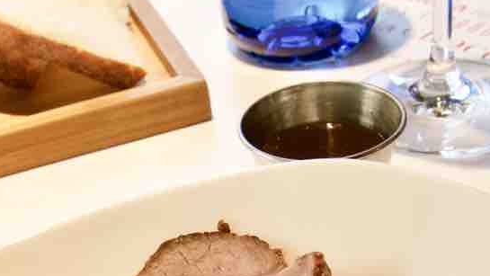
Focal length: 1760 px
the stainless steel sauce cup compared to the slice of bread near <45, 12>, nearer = stainless steel sauce cup
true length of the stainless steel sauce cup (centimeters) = 5.7
